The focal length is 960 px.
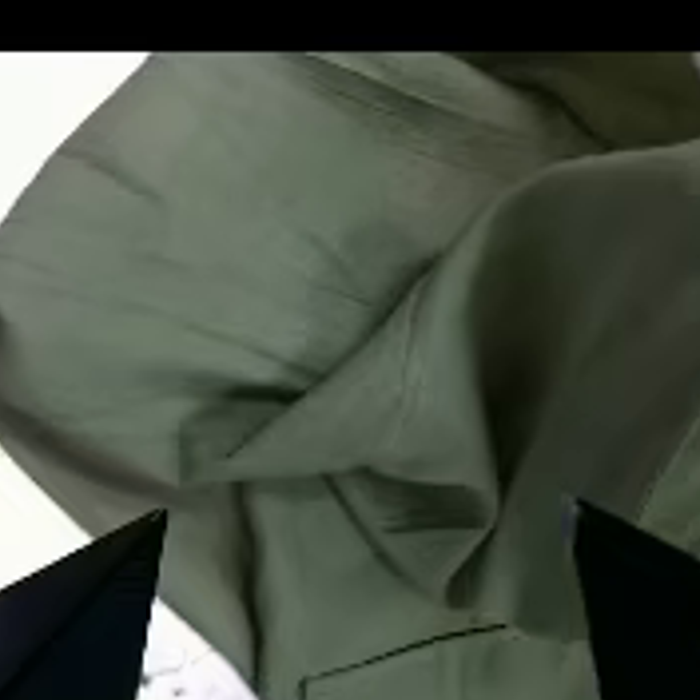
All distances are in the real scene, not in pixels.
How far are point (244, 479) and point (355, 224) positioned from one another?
8.8 centimetres

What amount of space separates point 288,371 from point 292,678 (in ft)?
0.315

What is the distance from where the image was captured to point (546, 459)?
30.8cm

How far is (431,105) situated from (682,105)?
0.095 m

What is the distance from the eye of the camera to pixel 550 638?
0.325 metres

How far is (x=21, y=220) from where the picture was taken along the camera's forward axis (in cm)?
26.4

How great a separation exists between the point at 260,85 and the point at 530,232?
0.096 meters

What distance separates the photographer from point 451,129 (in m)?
0.324

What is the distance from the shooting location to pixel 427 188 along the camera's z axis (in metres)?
0.320

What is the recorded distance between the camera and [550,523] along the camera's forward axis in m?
0.308

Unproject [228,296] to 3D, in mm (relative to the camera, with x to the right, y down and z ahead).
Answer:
(-36, -16, 285)

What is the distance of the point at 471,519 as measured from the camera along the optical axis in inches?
12.09

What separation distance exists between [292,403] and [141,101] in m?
0.099

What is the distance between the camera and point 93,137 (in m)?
0.274

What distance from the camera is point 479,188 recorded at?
32.9cm

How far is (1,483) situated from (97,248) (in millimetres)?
71

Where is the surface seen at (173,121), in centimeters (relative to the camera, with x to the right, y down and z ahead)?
(-5.2, -6.7, 28.4)

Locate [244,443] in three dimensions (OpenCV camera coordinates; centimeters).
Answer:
(-3.1, 2.8, 28.3)
